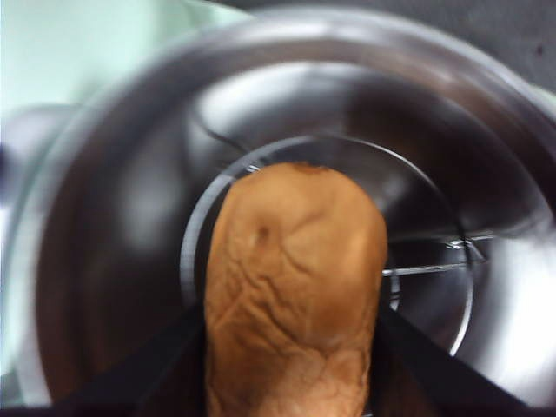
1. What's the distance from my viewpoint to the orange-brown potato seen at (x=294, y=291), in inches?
3.5 inches
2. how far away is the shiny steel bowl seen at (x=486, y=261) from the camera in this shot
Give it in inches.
6.1 inches
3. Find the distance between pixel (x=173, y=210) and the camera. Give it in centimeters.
15.0 centimeters
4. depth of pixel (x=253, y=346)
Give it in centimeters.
8.9 centimeters
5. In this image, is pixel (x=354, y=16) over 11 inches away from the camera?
no
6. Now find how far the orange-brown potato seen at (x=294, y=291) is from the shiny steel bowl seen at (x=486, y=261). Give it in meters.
0.102 meters
